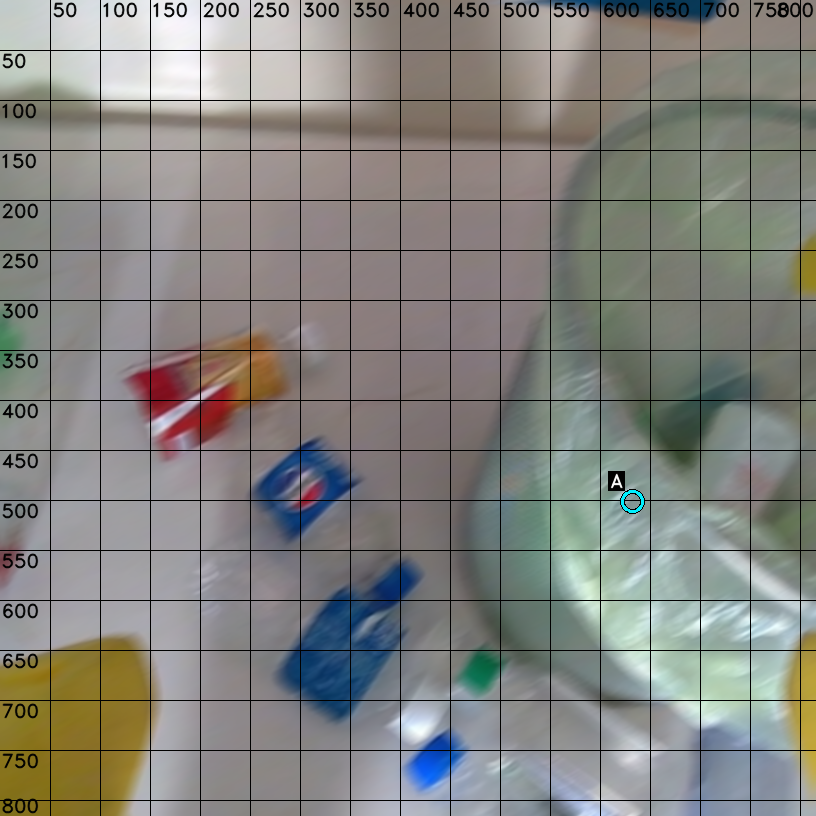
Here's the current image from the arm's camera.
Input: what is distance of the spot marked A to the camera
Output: 8.5 inches
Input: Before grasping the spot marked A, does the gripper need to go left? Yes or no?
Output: no
